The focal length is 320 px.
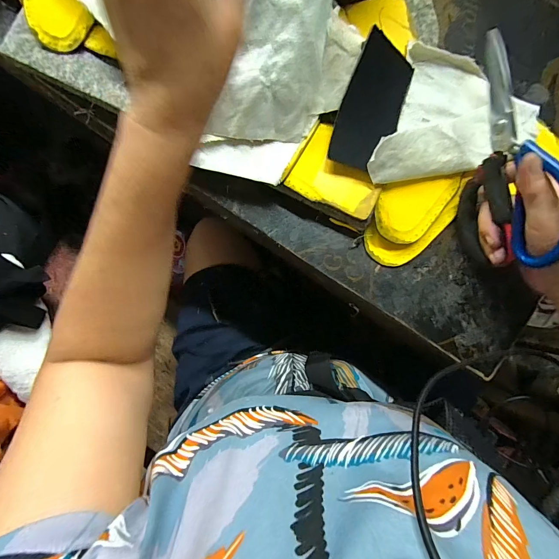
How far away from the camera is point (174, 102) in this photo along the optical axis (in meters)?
0.195

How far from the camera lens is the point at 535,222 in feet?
0.850

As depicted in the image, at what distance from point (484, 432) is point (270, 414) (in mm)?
262

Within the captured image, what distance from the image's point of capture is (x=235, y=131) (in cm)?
29.9

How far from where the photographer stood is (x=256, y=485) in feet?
0.612

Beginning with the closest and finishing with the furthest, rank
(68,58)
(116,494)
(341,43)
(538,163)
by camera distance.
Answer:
(116,494)
(538,163)
(341,43)
(68,58)

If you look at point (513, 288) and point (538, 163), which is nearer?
point (538, 163)

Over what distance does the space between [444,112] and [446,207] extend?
0.094m

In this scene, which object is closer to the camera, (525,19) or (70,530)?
(70,530)

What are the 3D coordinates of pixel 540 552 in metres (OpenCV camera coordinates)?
(0.149, 0.156, 0.181)

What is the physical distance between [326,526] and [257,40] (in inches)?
13.83

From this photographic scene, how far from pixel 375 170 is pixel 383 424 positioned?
22.9 cm

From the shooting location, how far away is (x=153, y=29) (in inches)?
6.88

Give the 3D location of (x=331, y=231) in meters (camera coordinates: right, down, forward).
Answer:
(0.054, -0.049, 0.335)

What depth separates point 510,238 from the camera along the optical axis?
28.6cm

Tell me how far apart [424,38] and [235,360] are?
17.40 inches

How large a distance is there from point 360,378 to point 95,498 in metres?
0.306

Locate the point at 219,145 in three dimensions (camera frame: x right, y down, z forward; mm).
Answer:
(-58, -129, 310)

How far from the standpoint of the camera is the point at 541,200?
25.0 cm

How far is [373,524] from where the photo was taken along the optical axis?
17.5cm

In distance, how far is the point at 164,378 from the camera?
0.569 metres

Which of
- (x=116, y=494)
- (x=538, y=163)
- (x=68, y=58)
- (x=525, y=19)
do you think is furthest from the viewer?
(x=525, y=19)

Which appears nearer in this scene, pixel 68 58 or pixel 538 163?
pixel 538 163
